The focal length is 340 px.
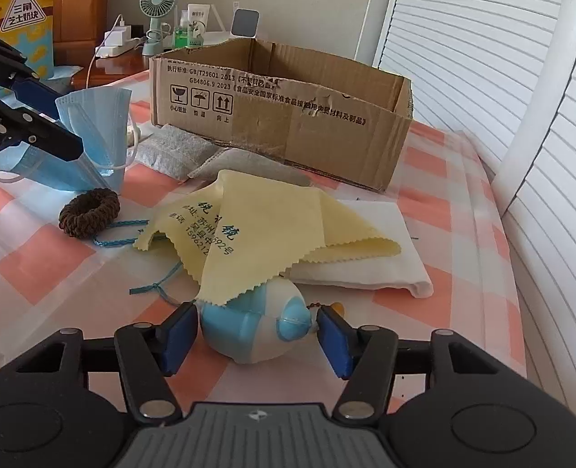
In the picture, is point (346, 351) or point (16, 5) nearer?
point (346, 351)

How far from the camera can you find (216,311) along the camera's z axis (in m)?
0.12

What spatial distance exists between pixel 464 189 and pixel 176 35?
2.574 ft

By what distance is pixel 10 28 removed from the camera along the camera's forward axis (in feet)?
1.46

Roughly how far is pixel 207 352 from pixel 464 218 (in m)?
0.27

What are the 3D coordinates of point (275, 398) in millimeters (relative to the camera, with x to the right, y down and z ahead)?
(-5, 76, 143)

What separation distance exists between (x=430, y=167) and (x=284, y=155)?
0.19 meters

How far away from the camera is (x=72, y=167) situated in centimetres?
19.1

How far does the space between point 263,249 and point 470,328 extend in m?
0.15

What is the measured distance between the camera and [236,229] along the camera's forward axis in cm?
17.1

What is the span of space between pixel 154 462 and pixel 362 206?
0.24m

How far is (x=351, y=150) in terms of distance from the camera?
0.920 feet

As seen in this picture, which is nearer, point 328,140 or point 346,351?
point 346,351

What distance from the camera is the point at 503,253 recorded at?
0.893 ft

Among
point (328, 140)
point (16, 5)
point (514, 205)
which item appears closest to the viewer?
point (328, 140)

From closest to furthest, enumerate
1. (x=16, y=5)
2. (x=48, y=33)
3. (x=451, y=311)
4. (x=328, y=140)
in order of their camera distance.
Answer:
(x=451, y=311) → (x=328, y=140) → (x=16, y=5) → (x=48, y=33)

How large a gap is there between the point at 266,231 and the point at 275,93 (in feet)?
0.51

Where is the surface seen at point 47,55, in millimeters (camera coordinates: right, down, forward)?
(-574, -441, 578)

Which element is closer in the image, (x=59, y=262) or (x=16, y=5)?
(x=59, y=262)

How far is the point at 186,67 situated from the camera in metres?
0.28

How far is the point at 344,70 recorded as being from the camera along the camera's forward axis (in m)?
0.46

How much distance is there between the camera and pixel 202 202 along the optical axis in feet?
0.67

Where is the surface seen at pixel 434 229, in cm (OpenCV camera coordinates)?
(12.7, -0.4, 27.2)
